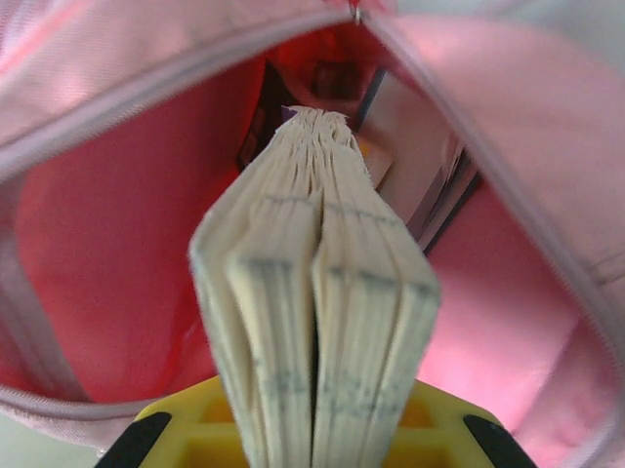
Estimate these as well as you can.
Question: Is the point at [437, 83] farther from the camera than the point at [434, 180]?
Answer: No

Question: What's the z-distance of the point at [223, 425] from the camera? Roughly is fine.
Answer: About 6 cm

Question: Figure out whether the point at [36, 281] or the point at [25, 155] is nearer the camera.
Answer: The point at [25, 155]

Question: What's the range from the camera to the point at [74, 391]? Roughly is fine.
Answer: About 20 cm

Question: depth from camera for the point at [129, 85]
Roughly is fine.
Answer: About 13 cm

